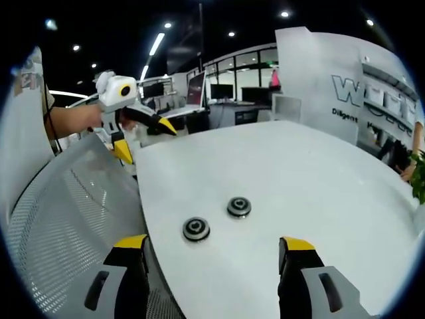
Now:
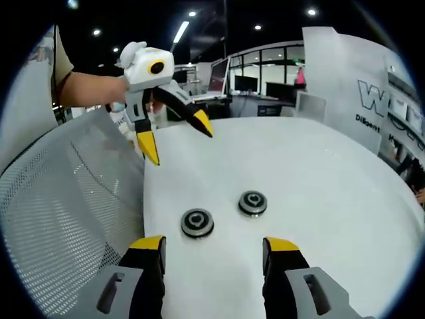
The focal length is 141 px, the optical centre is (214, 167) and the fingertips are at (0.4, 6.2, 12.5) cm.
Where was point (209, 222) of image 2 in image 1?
[206, 227]
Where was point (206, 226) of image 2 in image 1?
[204, 231]
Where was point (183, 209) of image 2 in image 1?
[183, 218]
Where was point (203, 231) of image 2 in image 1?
[202, 235]
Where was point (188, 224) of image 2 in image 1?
[189, 230]
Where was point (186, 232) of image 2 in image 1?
[187, 237]
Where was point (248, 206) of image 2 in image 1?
[235, 210]
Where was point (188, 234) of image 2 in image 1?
[190, 238]
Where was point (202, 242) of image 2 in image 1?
[202, 244]
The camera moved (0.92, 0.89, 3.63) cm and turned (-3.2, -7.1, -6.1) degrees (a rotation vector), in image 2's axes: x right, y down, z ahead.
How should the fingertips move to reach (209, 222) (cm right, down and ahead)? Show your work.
In image 1: (206, 227)
Lens distortion: small
Corrected for the turn = (206, 227) rotated by (3.2, 7.1, 6.1) degrees = (218, 218)
Disparity in x = 218 - 209 = 9 px, too small to triangulate
Depth ≈ 17.0 cm
Right of the camera ≈ -0.6 cm
Down from the camera ≈ 6.9 cm
From the fingertips = (right, down, depth) - fingertips = (-0.6, 6.9, 17.0) - (0.4, 6.2, 12.5) = (-1.0, 0.7, 4.5) cm
Would closing now pinch that exact spot? no
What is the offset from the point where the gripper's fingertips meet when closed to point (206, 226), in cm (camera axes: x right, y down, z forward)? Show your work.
In image 1: (204, 231)
Lens distortion: small
Corrected for the turn = (204, 231) rotated by (3.2, 7.1, 6.1) degrees = (215, 221)
Disparity in x = 215 - 206 = 9 px, too small to triangulate
Depth ≈ 16.4 cm
Right of the camera ≈ -0.9 cm
Down from the camera ≈ 7.3 cm
From the fingertips = (right, down, depth) - fingertips = (-0.9, 7.3, 16.4) - (0.4, 6.2, 12.5) = (-1.3, 1.1, 3.9) cm
Would closing now pinch that exact spot? no
